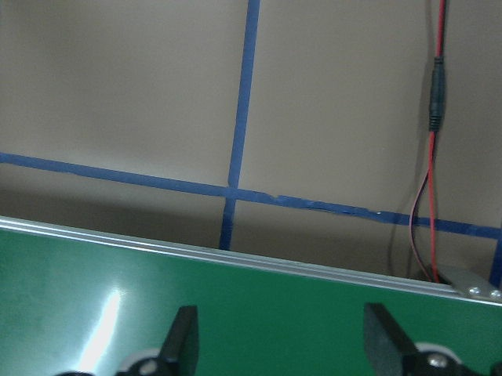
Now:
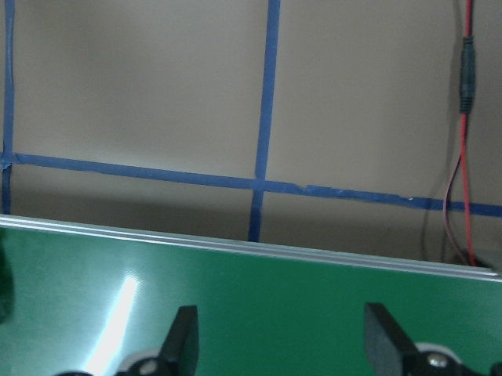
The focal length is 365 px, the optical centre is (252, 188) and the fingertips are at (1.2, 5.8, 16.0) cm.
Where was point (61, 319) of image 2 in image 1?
[48, 321]
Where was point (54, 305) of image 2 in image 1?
[39, 306]
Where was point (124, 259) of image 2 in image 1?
[110, 264]
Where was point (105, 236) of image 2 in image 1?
[89, 240]
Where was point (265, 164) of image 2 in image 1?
[238, 173]
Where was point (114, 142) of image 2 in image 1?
[92, 145]
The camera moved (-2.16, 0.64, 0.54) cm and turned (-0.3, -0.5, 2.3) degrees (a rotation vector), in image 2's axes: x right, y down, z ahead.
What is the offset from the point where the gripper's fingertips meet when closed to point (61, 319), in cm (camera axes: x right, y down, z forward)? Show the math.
In image 1: (48, 321)
Lens distortion: small
Corrected for the turn = (48, 321) rotated by (0.3, 0.5, -2.3) degrees = (58, 326)
Parallax in y = 326 - 319 = 7 px, too small to triangulate
Depth by eye ~ 28.7 cm
Right of the camera = (x - centre x) * depth / focal length = (61 - 252) * 28.7 / 365 = -15.0 cm
Down from the camera = (y - centre y) * depth / focal length = (319 - 188) * 28.7 / 365 = 10.3 cm
From the fingertips = (right, down, depth) - fingertips = (-15.0, 10.3, 28.7) - (1.2, 5.8, 16.0) = (-16.2, 4.5, 12.7) cm
Would closing now pinch that exact spot? no
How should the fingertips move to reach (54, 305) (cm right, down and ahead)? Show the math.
In image 1: (39, 306)
Lens distortion: small
Corrected for the turn = (39, 306) rotated by (0.3, 0.5, -2.3) degrees = (48, 312)
Parallax in y = 312 - 305 = 7 px, too small to triangulate
Depth by eye ~ 28.6 cm
Right of the camera = (x - centre x) * depth / focal length = (54 - 252) * 28.6 / 365 = -15.5 cm
Down from the camera = (y - centre y) * depth / focal length = (305 - 188) * 28.6 / 365 = 9.2 cm
From the fingertips = (right, down, depth) - fingertips = (-15.5, 9.2, 28.6) - (1.2, 5.8, 16.0) = (-16.7, 3.4, 12.6) cm
Would closing now pinch that exact spot? no
